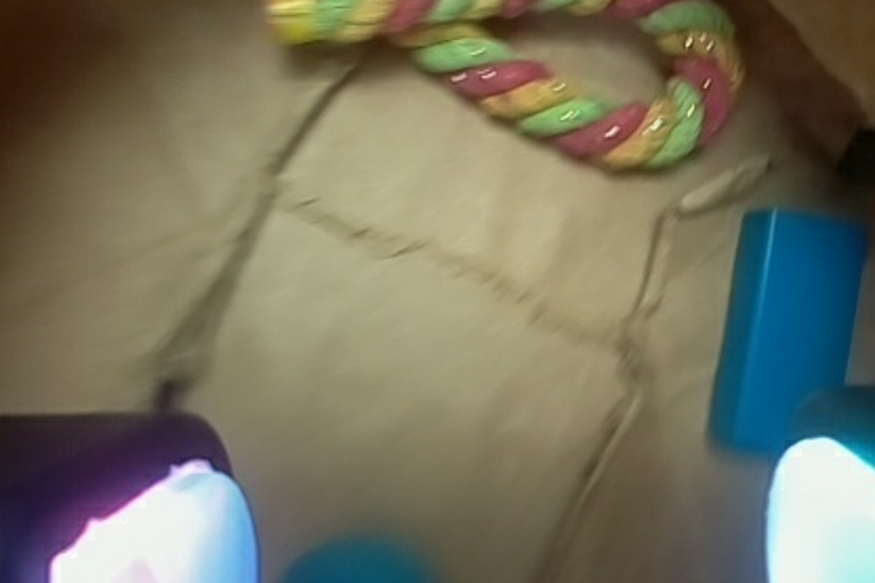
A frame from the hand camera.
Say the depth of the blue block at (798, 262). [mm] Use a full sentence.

The blue block at (798, 262) lies at roughly 182mm from the camera.

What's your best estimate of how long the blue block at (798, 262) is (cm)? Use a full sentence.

The overall length of the blue block at (798, 262) works out to 6.3cm.

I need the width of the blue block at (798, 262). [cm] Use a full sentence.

The width across the blue block at (798, 262) works out to 3.2cm.

